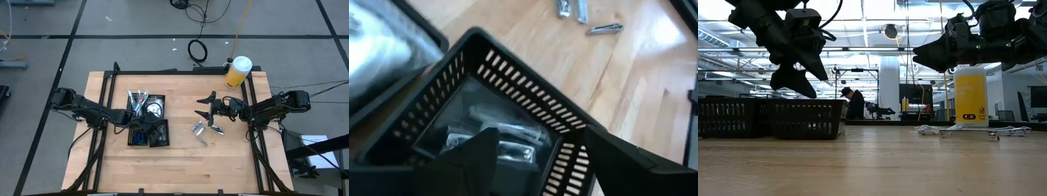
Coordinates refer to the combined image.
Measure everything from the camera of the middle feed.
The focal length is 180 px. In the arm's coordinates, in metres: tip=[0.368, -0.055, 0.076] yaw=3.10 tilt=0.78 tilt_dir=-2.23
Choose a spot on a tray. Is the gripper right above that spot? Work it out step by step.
Tray: at (512, 71)
Spot straight below the gripper: (497, 137)
Offset right in the picture ≈ -0.005 m (measured in the arm's xy plane; from this camera angle, the point appears right of the landing spot)
Offset up in the picture ≈ 0.051 m
Picture right, in the arm's axes = (cos(yaw), sin(yaw)) = (cos(3.10), sin(3.10)) = (-0.999, 0.042)
Picture up, in the arm's axes = (-sin(yaw), cos(yaw)) = (-0.042, -0.999)
Move = offset right × picture right + offset up × picture up = -0.005 × (-0.999, 0.042) + 0.051 × (-0.042, -0.999) = (0.003, -0.051) m
Goal = tip + move = (0.368, -0.055) + (0.003, -0.051) = (0.371, -0.106) m
Length of the move = √(0.003² + (-0.051)²) = 0.051 m
Lined up (within 0.02 m)? 0.051 ≥ 0.02, so no
